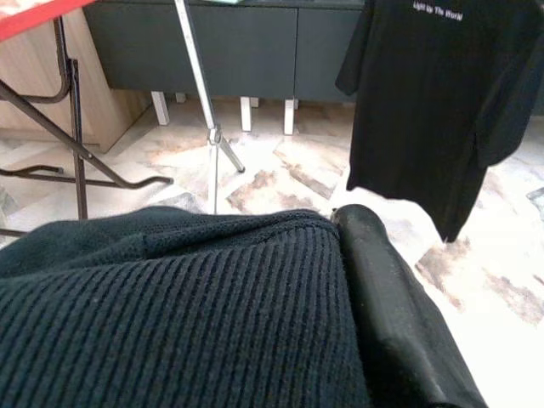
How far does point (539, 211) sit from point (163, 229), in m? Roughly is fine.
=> 1.46 m
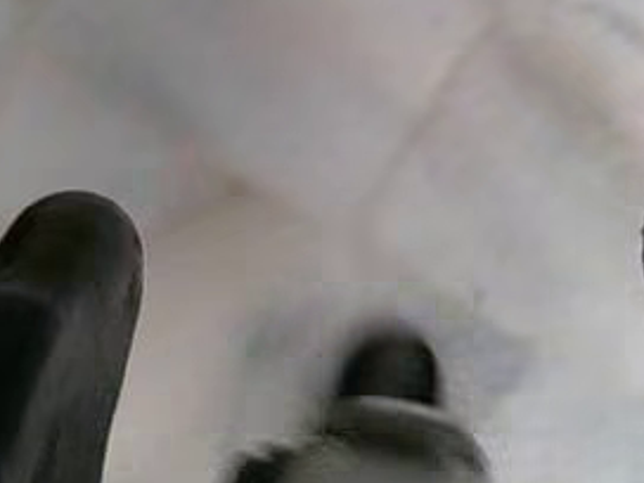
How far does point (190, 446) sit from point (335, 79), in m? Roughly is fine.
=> 0.26 m
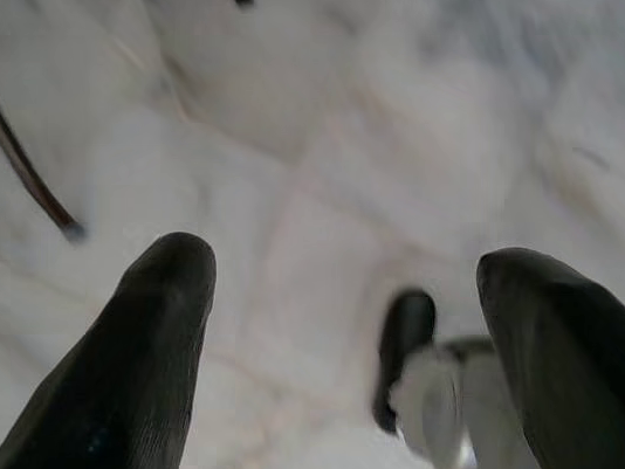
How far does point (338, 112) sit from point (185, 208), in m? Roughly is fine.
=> 0.25 m
